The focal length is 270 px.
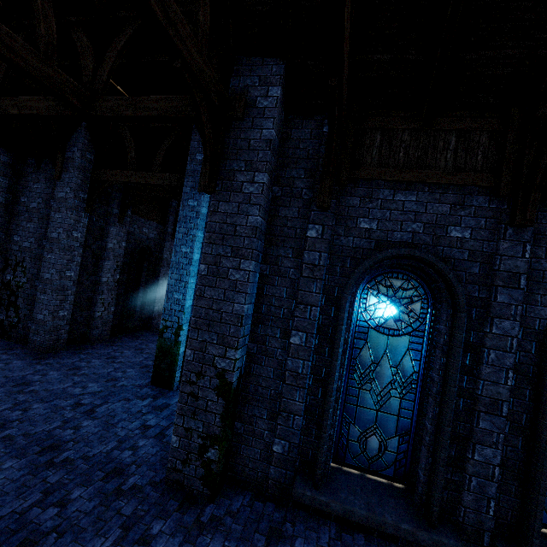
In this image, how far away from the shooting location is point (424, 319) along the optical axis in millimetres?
4855

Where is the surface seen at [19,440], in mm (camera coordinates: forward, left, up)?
(5363, 4986, -3277)

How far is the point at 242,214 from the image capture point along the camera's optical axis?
481 cm

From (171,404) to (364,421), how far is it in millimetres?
5387

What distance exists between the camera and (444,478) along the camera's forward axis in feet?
13.4

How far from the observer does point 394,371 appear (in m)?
4.92

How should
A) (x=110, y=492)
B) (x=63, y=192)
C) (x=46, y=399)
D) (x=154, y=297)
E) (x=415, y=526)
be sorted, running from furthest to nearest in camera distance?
(x=154, y=297), (x=63, y=192), (x=46, y=399), (x=110, y=492), (x=415, y=526)

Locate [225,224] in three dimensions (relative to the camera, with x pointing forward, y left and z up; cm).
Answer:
(488, 86, 88)

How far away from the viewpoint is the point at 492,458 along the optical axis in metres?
4.12

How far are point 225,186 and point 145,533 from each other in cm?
549

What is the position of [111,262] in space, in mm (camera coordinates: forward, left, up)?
(11969, 7088, 468)

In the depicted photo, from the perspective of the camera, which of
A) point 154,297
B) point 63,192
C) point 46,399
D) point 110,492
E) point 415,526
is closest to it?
point 415,526

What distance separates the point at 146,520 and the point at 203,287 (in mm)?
3632

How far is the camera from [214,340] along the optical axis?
4797mm

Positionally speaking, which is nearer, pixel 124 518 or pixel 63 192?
pixel 124 518

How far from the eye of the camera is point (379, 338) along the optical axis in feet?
16.4

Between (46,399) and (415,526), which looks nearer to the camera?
(415,526)

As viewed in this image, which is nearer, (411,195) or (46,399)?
(411,195)

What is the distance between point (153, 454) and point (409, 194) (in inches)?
276

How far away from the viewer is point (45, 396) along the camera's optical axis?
278 inches

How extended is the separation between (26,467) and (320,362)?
5.43 meters

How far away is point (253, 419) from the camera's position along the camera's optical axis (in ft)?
16.6

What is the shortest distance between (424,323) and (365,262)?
1.60 metres
